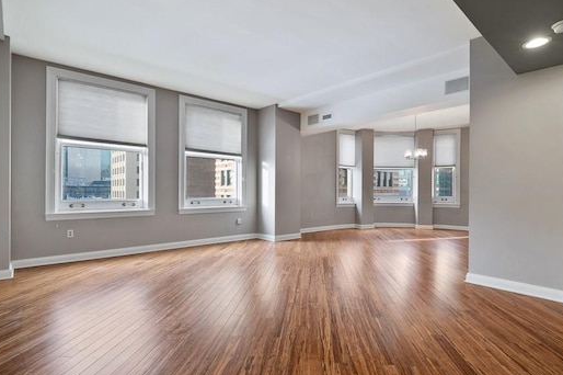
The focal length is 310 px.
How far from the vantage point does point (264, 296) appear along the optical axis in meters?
3.24

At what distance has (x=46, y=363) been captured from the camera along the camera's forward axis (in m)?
2.04

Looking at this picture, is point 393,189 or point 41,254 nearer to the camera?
point 41,254

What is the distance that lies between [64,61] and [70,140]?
1144 mm

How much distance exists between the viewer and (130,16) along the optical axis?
3427 millimetres

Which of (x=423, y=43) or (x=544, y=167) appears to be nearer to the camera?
(x=544, y=167)

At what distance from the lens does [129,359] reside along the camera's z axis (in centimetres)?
207

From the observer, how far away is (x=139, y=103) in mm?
5618

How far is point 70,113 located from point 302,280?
430cm

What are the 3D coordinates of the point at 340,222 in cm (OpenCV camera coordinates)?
(175, 103, 902)

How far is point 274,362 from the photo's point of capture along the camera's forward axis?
6.50 ft

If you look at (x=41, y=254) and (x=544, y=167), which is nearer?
(x=544, y=167)

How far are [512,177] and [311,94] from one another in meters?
3.68

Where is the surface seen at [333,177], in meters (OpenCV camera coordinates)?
(1.54, -0.30, 8.92)

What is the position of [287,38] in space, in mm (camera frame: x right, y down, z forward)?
(85, -1793, 3771)

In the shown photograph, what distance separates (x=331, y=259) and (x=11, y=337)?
3.88 m

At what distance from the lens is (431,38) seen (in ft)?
11.8

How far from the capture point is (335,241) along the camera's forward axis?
685 centimetres

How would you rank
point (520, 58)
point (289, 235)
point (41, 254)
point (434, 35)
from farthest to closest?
1. point (289, 235)
2. point (41, 254)
3. point (434, 35)
4. point (520, 58)

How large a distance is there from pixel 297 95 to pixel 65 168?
4092 millimetres

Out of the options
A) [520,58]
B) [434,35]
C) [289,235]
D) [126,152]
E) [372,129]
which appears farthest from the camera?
[372,129]

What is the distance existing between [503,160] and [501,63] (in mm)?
1095

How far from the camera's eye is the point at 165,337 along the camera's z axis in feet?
7.78
